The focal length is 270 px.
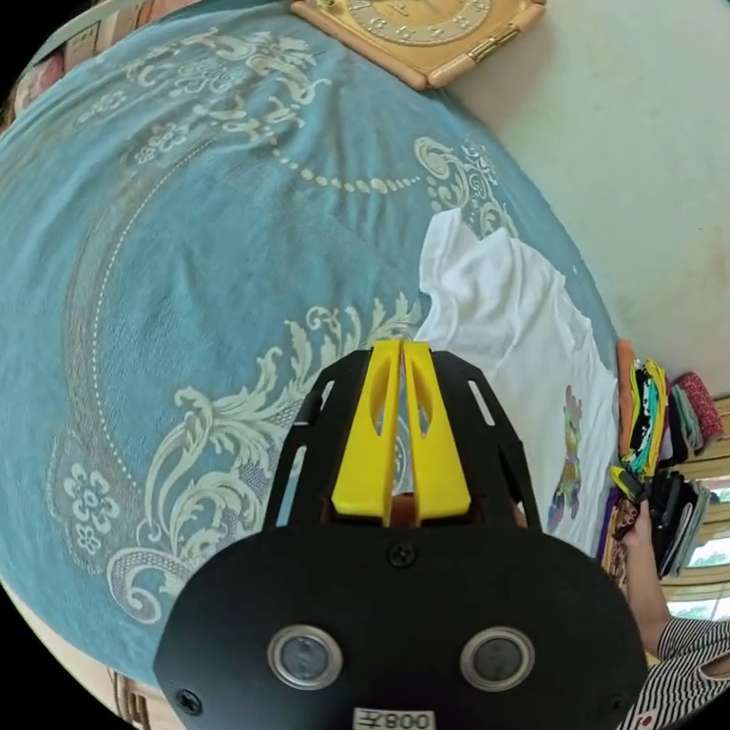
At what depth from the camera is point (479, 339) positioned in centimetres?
31.2

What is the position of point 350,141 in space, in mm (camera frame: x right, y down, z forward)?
(-28, -274, 260)

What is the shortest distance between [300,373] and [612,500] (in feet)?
3.355

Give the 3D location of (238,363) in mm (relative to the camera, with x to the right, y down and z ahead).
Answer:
(-91, 0, 181)

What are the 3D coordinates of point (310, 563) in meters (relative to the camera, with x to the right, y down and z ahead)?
(-0.013, 0.043, 0.048)

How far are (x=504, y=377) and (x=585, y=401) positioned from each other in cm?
39.0

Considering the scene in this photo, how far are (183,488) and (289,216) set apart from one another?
230mm

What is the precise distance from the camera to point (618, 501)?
0.564 metres

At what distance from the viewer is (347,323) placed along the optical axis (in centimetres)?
22.9

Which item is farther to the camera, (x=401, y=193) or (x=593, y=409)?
(x=593, y=409)

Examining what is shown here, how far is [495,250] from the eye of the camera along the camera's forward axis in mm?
365

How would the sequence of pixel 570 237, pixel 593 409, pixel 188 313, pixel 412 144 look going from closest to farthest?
pixel 188 313
pixel 412 144
pixel 593 409
pixel 570 237

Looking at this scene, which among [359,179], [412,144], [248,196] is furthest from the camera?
[412,144]

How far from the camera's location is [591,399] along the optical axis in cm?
52.1

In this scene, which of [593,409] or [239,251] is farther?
[593,409]

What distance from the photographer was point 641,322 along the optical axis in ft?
2.473

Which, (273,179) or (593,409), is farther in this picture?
(593,409)

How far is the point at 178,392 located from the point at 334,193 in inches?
9.01

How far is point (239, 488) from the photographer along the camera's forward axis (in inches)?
6.53

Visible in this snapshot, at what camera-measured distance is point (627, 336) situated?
0.852m

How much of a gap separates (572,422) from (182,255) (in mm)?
661

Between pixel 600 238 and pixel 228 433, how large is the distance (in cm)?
102.9

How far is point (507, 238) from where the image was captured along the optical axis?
384 mm
